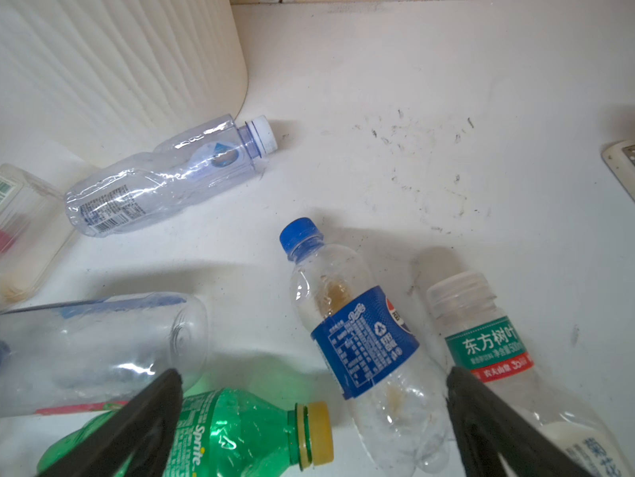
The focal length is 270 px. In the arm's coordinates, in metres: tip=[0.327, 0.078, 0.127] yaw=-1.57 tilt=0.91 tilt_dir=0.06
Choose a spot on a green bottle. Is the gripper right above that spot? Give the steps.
Green bottle: pixel (238, 436)
Going straight down, the gripper lands at: (325, 378)
Gap right in the picture ≈ -0.049 m
Gap up in the picture ≈ -0.027 m
Picture right, in the arm's axes = (cos(yaw), sin(yaw)) = (cos(-1.57), sin(-1.57)) = (0.001, -1.000)
Picture up, in the arm's axes = (-sin(yaw), cos(yaw)) = (1.000, 0.001)
Move = gap right × picture right + gap up × picture up = -0.049 × (0.001, -1.000) + (-0.027) × (1.000, 0.001) = (-0.027, 0.049) m
Target = tip + move = (0.327, 0.078) + (-0.027, 0.049) = (0.300, 0.127) m
Distance to move = √((-0.027)² + 0.049²) = 0.056 m
Lined up (within 0.02 m)? 0.056 ≥ 0.02, so no
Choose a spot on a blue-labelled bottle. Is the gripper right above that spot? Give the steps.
Blue-labelled bottle: pixel (391, 381)
Going straight down, the gripper lands at: (325, 378)
Gap right in the picture ≈ 0.037 m
Gap up in the picture ≈ 0.000 m
Picture right, in the arm's axes = (cos(yaw), sin(yaw)) = (cos(-1.57), sin(-1.57)) = (0.001, -1.000)
Picture up, in the arm's axes = (-sin(yaw), cos(yaw)) = (1.000, 0.001)
Move = gap right × picture right + gap up × picture up = 0.037 × (0.001, -1.000) + 0.000 × (1.000, 0.001) = (0.000, -0.037) m
Target = tip + move = (0.327, 0.078) + (0.000, -0.037) = (0.327, 0.041) m
Distance to move = √(0.000² + (-0.037)²) = 0.037 m
Lined up (within 0.02 m)? 0.037 ≥ 0.02, so no
